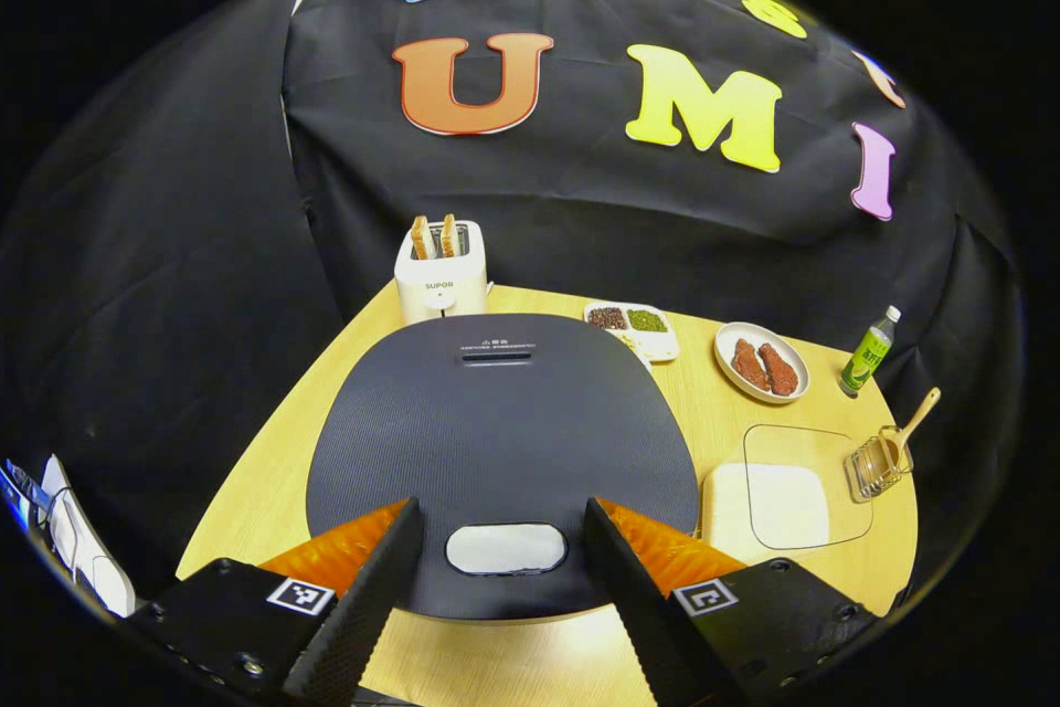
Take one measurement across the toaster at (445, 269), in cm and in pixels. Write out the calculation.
Actual size ~ 11.8 cm
Opposite edges: (394, 277), (485, 264)
Size in pixels = sqrt((485 - 394)**2 + (277 - 264)**2) = 92 px
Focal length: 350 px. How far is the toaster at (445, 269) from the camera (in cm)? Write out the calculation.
Depth = focal length * actual size / size in pixels = 350 * 11.8 / 92 = 44.9 cm
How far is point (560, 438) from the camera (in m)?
0.194
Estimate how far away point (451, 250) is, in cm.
47.8
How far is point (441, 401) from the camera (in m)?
0.212
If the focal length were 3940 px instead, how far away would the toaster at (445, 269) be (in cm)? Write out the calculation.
Depth = focal length * actual size / size in pixels = 3940 * 11.8 / 92 = 505.3 cm
